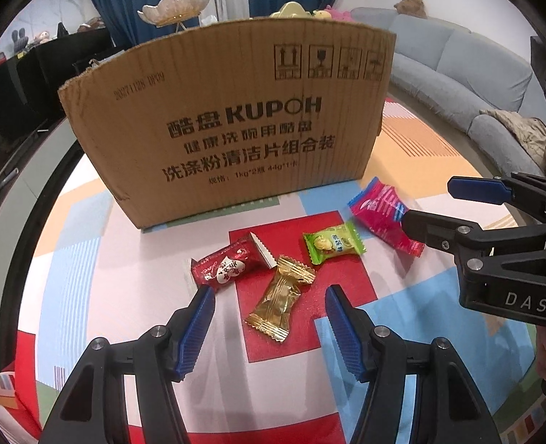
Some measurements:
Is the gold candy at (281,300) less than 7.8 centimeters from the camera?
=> no
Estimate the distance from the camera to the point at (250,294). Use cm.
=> 14.8 centimeters
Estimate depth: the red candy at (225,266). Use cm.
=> 14.1 centimeters
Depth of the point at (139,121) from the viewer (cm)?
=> 10.8 centimeters
